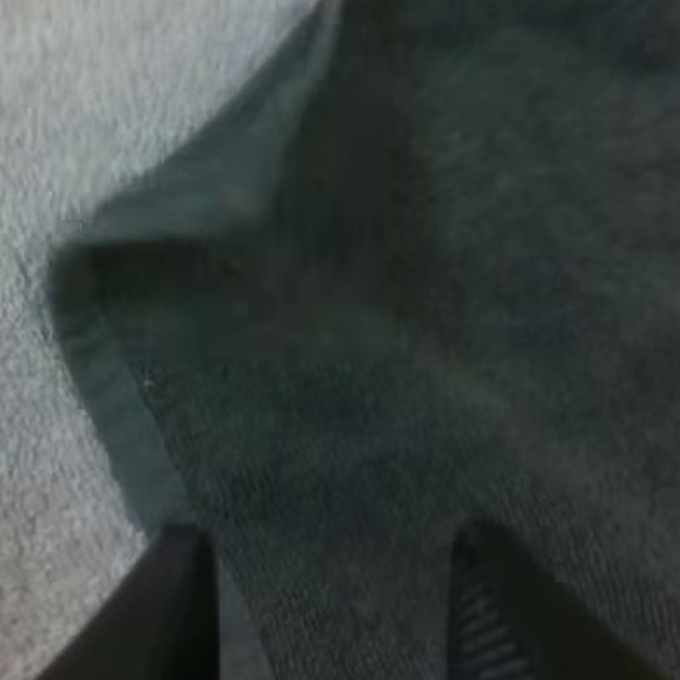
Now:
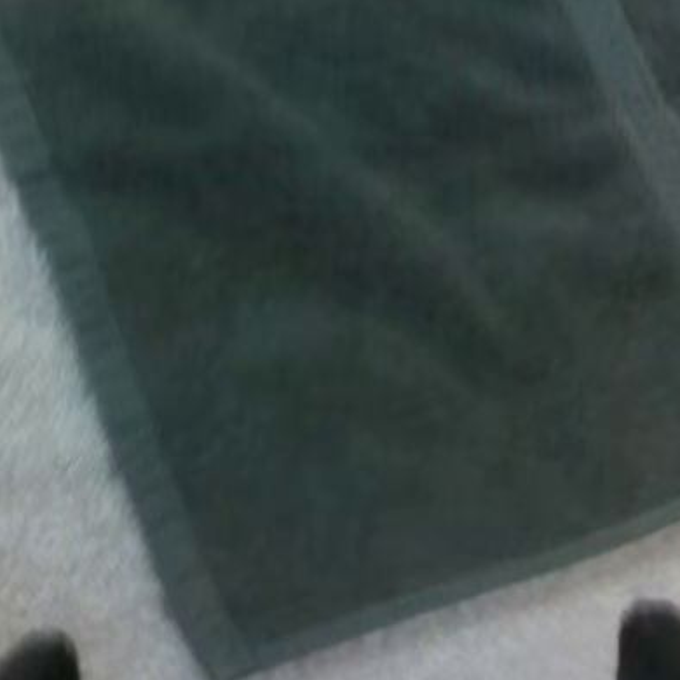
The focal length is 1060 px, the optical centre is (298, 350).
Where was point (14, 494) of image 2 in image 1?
out of view
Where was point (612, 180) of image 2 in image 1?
out of view
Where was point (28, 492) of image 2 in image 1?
out of view
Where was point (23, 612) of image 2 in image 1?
out of view
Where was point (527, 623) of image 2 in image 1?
out of view
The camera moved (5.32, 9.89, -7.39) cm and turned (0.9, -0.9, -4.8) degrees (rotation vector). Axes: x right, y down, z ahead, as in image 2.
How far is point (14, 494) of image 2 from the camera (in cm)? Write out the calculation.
Same point in image 1: out of view, so can't triangulate
Depth ≈ 29.3 cm
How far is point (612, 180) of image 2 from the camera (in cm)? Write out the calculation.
Same point in image 1: out of view, so can't triangulate
Depth ≈ 36.2 cm
